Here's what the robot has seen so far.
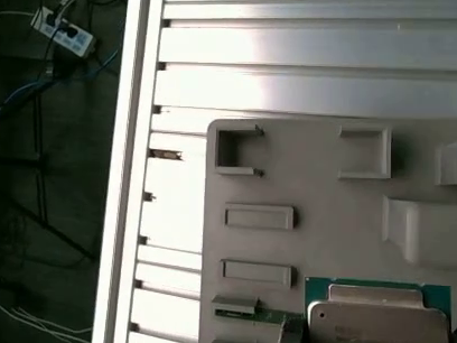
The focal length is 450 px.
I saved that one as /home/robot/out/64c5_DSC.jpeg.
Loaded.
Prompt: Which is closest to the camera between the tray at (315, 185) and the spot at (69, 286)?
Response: The tray at (315, 185).

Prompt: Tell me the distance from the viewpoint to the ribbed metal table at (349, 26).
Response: Around 14.0 inches.

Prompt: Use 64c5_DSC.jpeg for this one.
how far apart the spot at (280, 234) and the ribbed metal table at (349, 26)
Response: Around 6.7 inches.

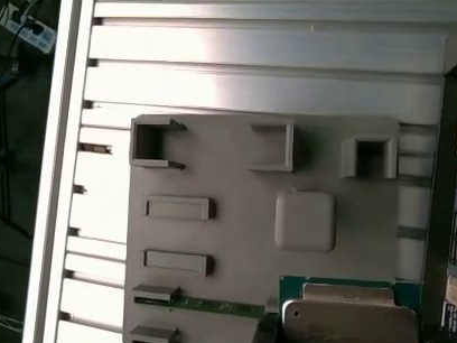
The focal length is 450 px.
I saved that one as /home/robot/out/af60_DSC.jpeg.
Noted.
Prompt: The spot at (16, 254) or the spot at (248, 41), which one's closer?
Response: The spot at (248, 41).

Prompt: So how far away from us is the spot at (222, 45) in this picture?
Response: Around 14.7 inches.

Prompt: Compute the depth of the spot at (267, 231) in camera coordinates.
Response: Around 13.9 inches.

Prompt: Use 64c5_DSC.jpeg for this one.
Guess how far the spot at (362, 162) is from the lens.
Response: Around 13.3 inches.

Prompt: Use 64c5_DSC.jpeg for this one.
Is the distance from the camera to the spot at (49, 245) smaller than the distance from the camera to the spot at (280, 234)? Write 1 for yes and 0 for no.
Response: 0

